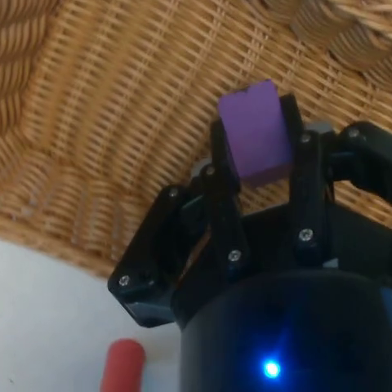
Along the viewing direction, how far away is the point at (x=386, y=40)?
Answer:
23.6 centimetres.
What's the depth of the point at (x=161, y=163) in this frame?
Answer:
30.3 centimetres.
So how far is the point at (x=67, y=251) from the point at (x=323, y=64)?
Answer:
17.4 centimetres.
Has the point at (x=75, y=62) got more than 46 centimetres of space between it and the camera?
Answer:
No.
